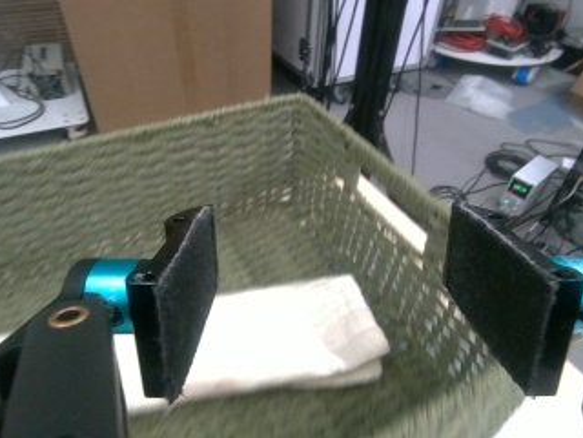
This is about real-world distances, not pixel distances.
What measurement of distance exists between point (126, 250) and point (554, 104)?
2510 millimetres

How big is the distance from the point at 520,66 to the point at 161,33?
205.4cm

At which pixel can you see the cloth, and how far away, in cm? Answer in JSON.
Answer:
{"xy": [288, 336], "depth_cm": 27.0}

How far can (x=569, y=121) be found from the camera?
2035 mm

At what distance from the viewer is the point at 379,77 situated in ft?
3.804

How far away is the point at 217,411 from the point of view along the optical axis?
0.252m

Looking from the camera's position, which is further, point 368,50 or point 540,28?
point 540,28

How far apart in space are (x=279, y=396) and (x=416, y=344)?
106mm

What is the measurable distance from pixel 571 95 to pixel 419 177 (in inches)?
52.58

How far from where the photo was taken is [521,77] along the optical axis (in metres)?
2.347

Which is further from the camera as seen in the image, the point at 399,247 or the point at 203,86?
the point at 203,86

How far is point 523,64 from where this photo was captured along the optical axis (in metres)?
2.234

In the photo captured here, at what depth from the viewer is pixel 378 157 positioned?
26.8cm

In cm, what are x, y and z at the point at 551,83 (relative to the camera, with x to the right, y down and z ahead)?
(157.8, -82.6, 238.9)

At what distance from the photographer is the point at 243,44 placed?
1.545 metres

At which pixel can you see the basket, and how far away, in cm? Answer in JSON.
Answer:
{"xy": [86, 183], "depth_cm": 29.0}

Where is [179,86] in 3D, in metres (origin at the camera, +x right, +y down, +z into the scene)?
(-0.431, -0.509, 1.520)

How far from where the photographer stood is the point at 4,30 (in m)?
2.030

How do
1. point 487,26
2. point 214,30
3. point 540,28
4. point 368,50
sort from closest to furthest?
point 368,50, point 214,30, point 487,26, point 540,28
